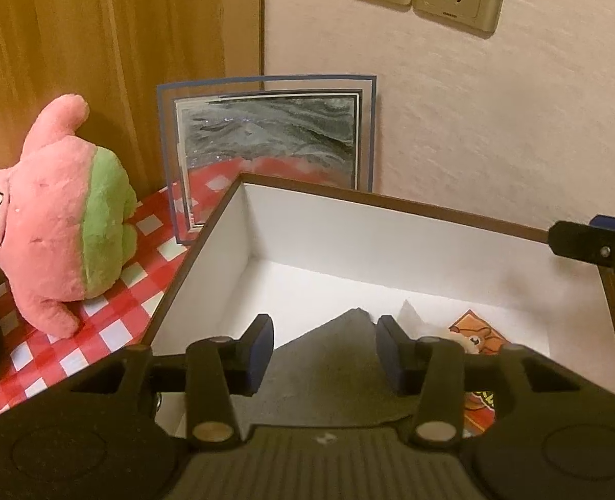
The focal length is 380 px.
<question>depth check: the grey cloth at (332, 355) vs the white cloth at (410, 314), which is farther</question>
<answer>The white cloth.</answer>
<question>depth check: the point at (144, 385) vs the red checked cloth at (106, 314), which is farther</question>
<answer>The red checked cloth at (106, 314).</answer>
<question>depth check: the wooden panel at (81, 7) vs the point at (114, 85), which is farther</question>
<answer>The point at (114, 85).</answer>
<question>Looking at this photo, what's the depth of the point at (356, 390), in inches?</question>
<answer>11.2 in.</answer>
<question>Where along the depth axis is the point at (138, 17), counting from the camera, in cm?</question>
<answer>32.2 cm.</answer>
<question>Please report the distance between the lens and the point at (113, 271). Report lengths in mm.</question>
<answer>348 mm.</answer>
